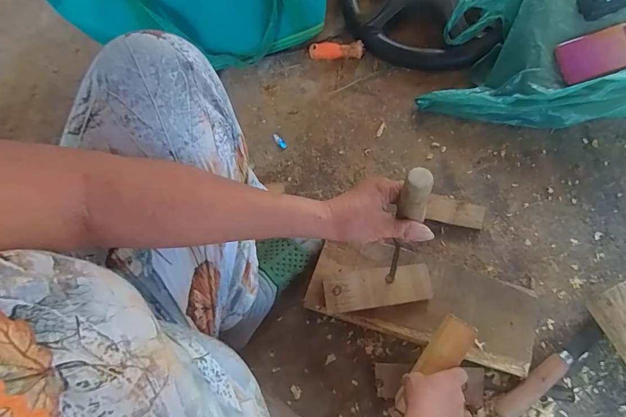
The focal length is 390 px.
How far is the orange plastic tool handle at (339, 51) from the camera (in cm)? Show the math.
Edges: (308, 51), (364, 50)
Actual size ≈ 11.4 cm
Size in the image = √((364 − 308)² + (51 − 50)²) = 56 px
Distance from the camera = focal length × actual size ÷ size in the image = 390 × 11.4 ÷ 56 = 79.4 cm
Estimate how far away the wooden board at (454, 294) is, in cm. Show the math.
Edges: (315, 267), (536, 336)
Actual size ≈ 34.7 cm
Size in the image = √((536 − 315)² + (336 − 267)²) = 232 px
Distance from the camera = focal length × actual size ÷ size in the image = 390 × 34.7 ÷ 232 = 58.3 cm
